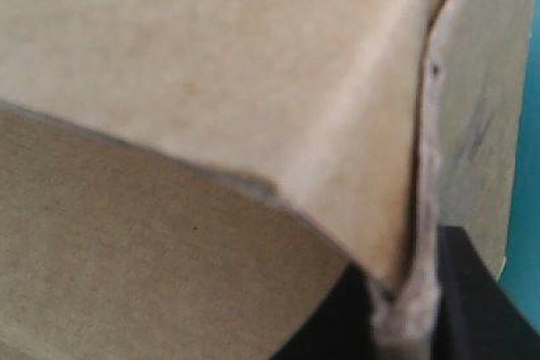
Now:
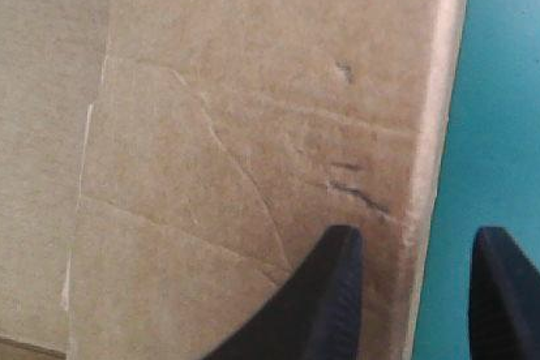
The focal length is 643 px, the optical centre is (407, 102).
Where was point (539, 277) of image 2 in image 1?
on the gripper
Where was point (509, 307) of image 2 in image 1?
on the gripper
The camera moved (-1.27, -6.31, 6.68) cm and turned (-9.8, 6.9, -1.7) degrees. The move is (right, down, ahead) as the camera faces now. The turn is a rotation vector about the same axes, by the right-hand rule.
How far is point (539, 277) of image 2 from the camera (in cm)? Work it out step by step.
In image 1: it moves with the camera, so can't triangulate
Depth by eye ≈ 9.9 cm
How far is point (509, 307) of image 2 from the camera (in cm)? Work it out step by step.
In image 1: it moves with the camera, so can't triangulate
Depth by eye ≈ 8.9 cm
